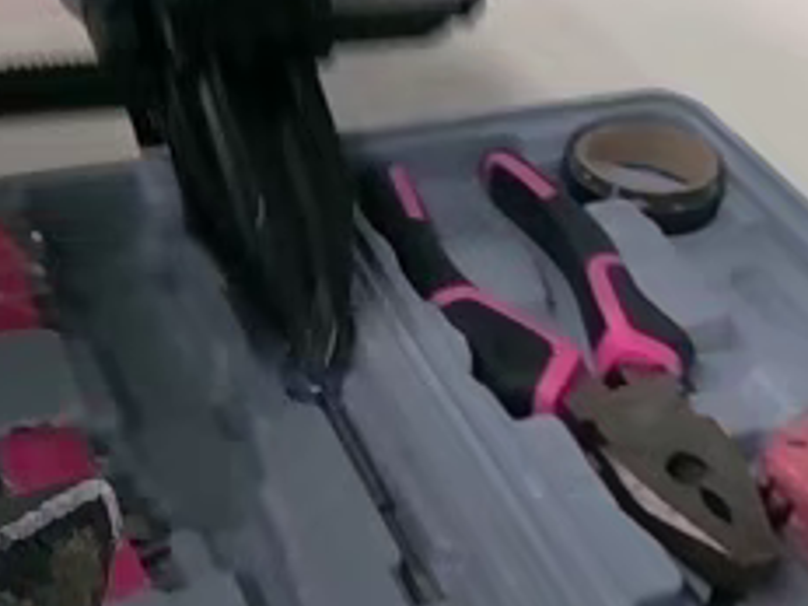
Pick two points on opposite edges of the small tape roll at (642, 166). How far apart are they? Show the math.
Physical size ≈ 4.3 cm
Edges: (572, 140), (723, 196)
Size in pixels = √((723 − 572)² + (196 − 140)²) = 161 px
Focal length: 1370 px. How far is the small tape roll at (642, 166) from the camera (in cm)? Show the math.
Distance from the camera = focal length × physical size / size in pixels = 1370 × 4.3 / 161 = 36.6 cm
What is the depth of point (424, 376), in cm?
29.1
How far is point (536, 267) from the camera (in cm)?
34.1
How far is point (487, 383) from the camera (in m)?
0.295
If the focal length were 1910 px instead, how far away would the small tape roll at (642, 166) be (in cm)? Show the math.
Distance from the camera = focal length × physical size / size in pixels = 1910 × 4.3 / 161 = 51.0 cm
